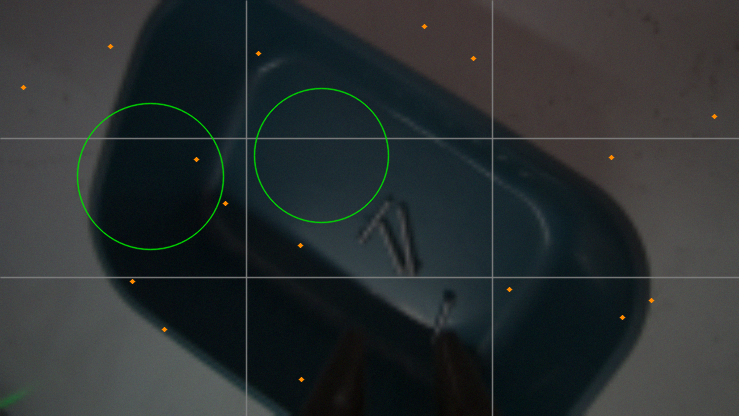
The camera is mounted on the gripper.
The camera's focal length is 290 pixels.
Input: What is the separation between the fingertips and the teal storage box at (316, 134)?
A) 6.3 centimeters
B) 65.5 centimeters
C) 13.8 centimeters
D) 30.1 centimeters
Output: C
